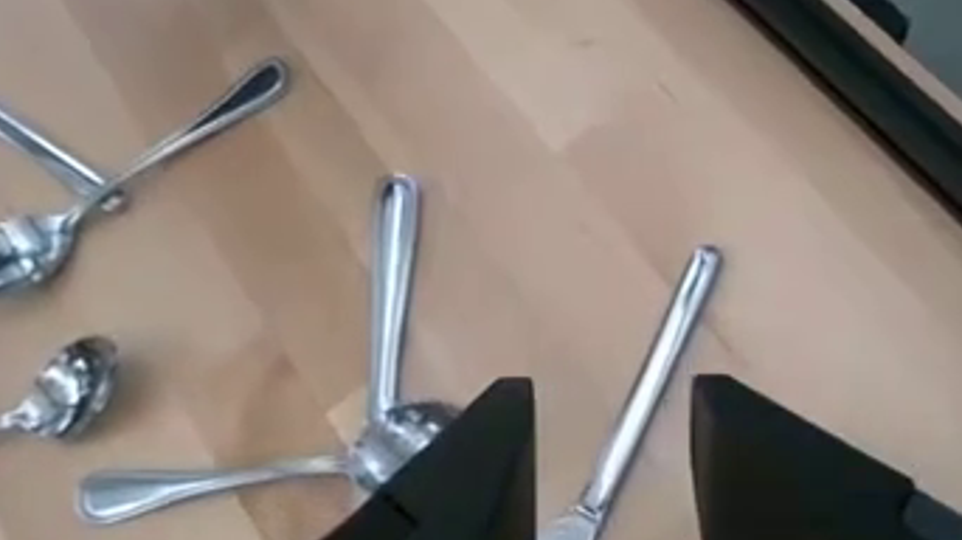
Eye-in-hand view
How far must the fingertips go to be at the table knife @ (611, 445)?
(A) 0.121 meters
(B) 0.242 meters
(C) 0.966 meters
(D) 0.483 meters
B
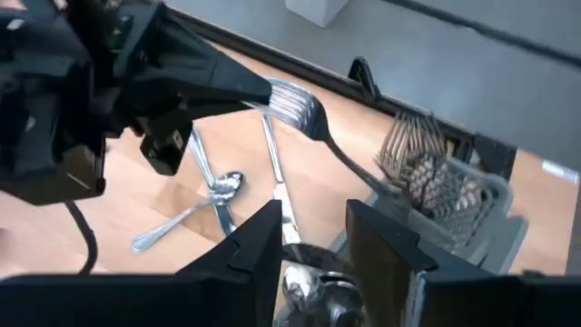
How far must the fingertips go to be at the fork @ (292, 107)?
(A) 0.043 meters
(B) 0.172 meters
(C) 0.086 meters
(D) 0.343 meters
C
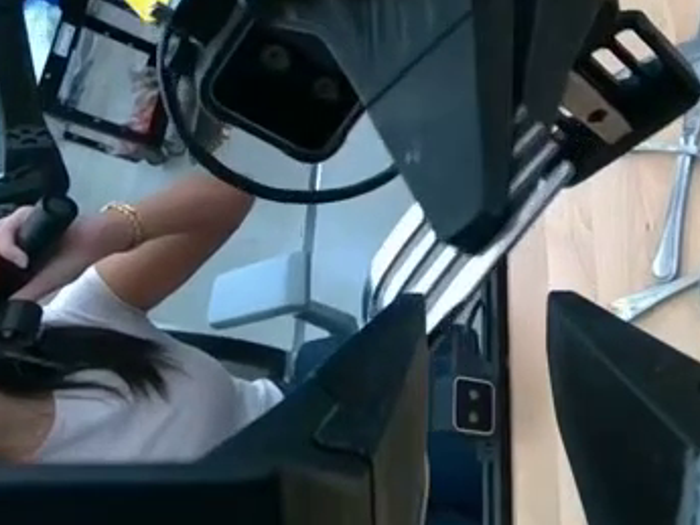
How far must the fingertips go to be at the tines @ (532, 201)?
0.021 meters
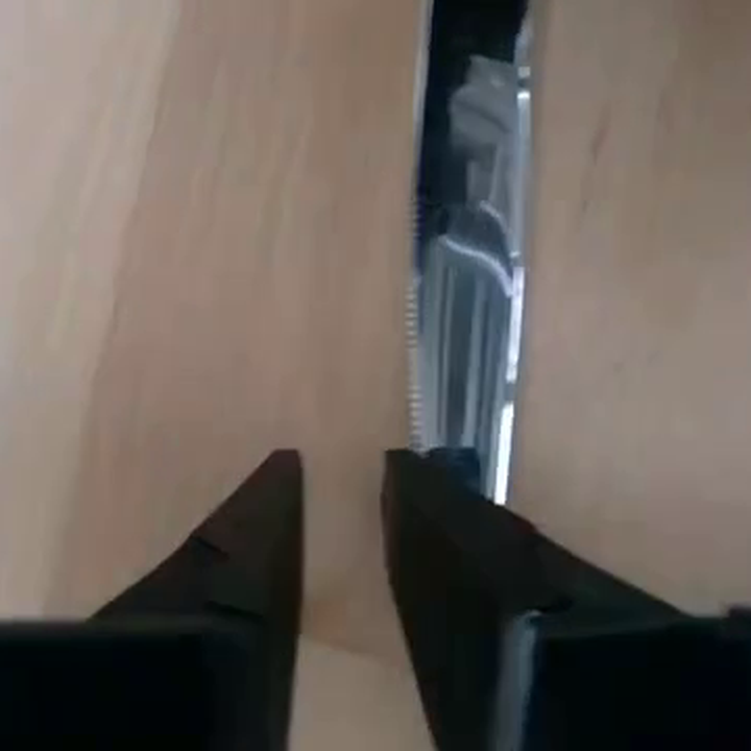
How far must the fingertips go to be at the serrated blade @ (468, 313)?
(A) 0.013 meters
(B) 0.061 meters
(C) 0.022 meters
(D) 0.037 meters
D
